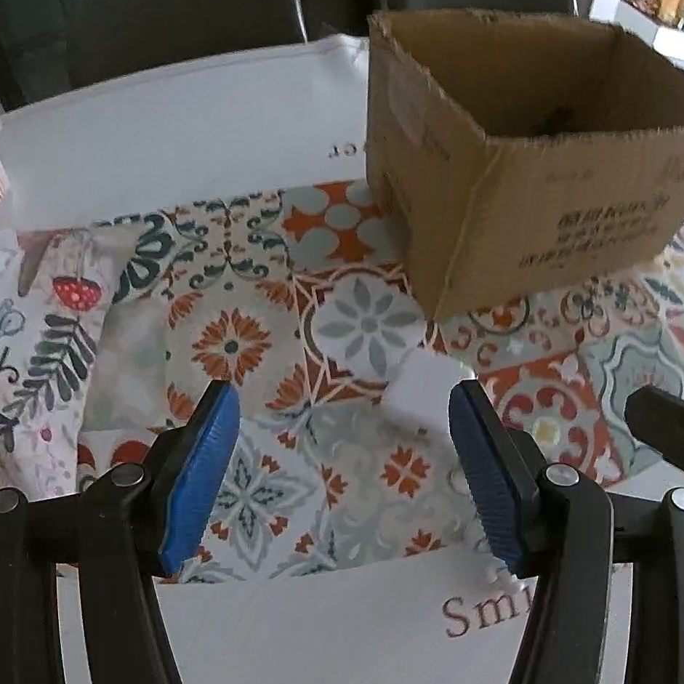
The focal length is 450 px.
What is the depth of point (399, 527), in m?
0.22
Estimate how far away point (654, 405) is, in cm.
10.8
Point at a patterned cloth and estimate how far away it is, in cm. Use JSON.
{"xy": [282, 295], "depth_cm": 31.3}
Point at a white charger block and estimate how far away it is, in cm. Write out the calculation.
Pixel: (415, 400)
Edges: (410, 431), (441, 355)
Size in pixels = sqrt((441 - 410)^2 + (431 - 355)^2) = 82 px
Actual size: about 4.7 cm
Distance = focal length * actual size / size in pixels = 450 * 4.7 / 82 = 25.8 cm
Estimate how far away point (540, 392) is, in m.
0.27
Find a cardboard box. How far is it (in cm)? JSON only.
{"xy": [540, 150], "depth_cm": 18.0}
